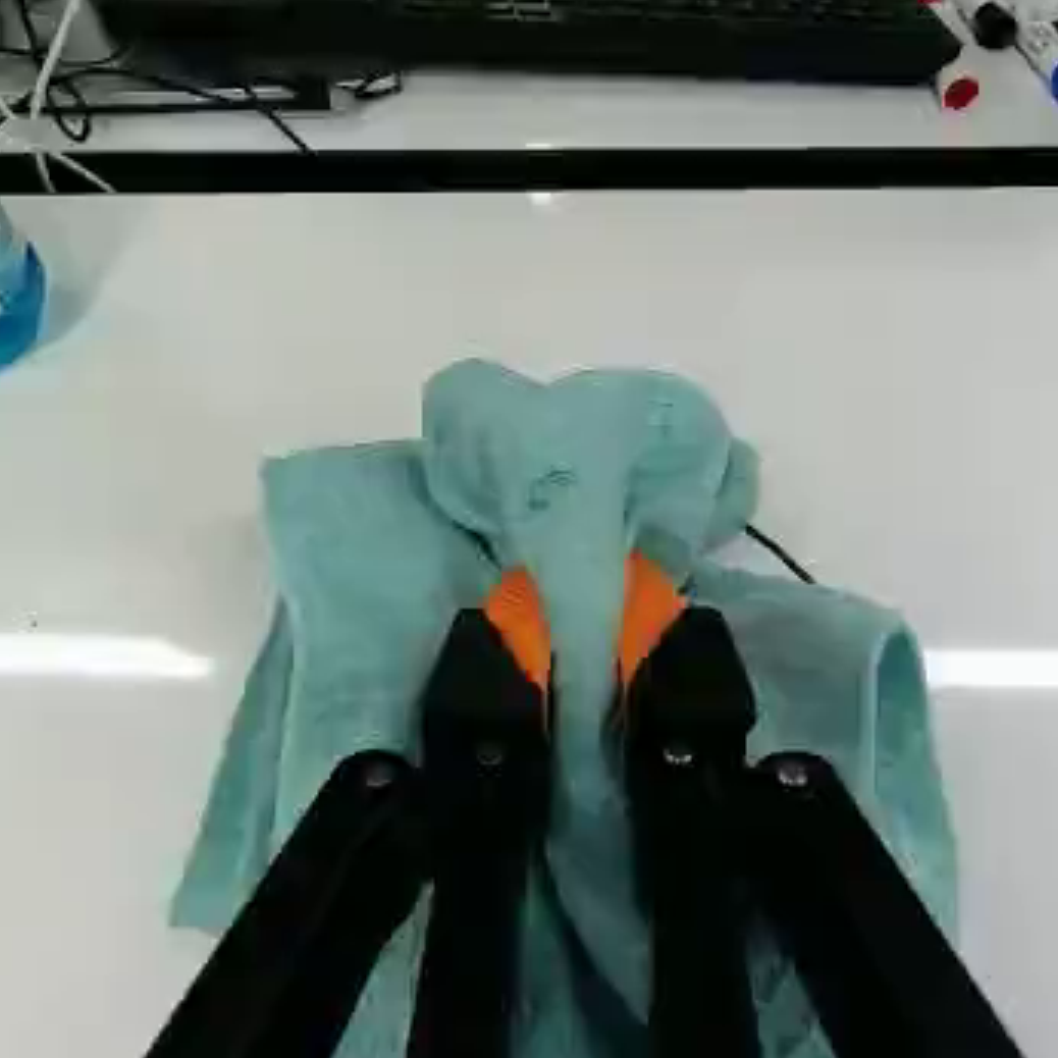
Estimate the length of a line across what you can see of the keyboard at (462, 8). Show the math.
Real size: about 42.8 cm
Edge pixels: (108, 0), (940, 21)
Size in the image = sqrt((940 - 108)^2 + (21 - 0)^2) = 832 px
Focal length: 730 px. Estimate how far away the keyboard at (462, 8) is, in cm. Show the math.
Distance from the camera = focal length * real size / size in the image = 730 * 42.8 / 832 = 37.6 cm
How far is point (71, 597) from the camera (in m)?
0.216
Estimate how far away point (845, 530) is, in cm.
23.3
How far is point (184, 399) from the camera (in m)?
0.262
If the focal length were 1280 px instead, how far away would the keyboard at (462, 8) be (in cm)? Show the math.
Distance from the camera = focal length * real size / size in the image = 1280 * 42.8 / 832 = 65.8 cm
